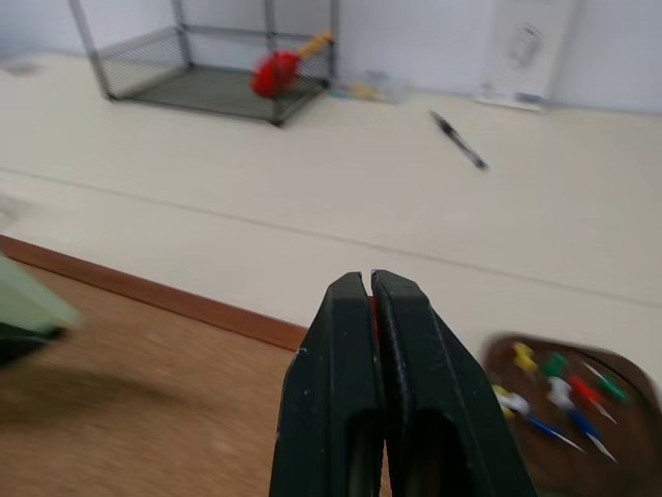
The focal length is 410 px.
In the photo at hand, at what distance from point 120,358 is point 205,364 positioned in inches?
1.90

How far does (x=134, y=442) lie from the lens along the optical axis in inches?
7.46

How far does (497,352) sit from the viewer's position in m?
0.23

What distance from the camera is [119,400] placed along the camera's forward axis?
0.21 meters

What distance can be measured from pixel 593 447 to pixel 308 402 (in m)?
0.20

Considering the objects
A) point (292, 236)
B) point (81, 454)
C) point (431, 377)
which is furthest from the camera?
point (292, 236)

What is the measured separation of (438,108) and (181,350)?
468 millimetres

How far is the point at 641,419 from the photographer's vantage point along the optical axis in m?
0.20

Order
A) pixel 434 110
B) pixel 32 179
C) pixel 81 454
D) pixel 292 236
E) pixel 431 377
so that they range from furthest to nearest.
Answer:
pixel 434 110
pixel 32 179
pixel 292 236
pixel 81 454
pixel 431 377

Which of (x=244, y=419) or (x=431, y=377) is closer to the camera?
(x=431, y=377)

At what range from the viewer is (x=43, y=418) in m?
0.20

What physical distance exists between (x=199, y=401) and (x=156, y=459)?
0.03 metres

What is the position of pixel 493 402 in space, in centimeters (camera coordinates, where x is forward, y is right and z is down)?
(6.2, 2.5, 2.3)

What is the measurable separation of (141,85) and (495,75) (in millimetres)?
513

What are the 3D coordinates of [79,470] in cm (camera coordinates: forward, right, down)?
(17.9, -11.0, 9.8)

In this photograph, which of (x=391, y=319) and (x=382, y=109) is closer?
(x=391, y=319)

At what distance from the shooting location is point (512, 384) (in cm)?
21.7

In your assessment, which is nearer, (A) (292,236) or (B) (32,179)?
(A) (292,236)

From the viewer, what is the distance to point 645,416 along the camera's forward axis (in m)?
0.20

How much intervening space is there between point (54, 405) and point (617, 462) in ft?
0.90

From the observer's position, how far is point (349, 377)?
62 mm

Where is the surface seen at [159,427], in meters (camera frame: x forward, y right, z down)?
(0.195, -0.080, 0.086)

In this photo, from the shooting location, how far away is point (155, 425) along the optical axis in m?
0.20
